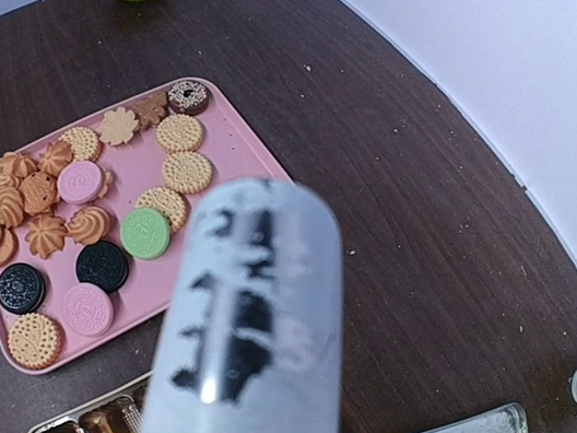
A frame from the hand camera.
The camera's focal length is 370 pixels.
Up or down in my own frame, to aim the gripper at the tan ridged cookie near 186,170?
down
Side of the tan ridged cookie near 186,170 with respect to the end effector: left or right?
left
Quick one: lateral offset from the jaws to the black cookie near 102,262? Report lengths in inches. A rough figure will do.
left by 5
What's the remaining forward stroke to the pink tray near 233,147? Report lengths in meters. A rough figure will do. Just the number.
0.31
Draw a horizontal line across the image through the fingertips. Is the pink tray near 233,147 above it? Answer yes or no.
yes
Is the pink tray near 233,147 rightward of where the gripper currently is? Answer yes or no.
no
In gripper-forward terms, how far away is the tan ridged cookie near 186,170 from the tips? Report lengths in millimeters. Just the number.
265
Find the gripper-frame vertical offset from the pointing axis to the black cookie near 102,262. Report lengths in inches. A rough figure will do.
down by 3
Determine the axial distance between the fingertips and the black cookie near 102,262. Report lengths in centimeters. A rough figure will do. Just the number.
18
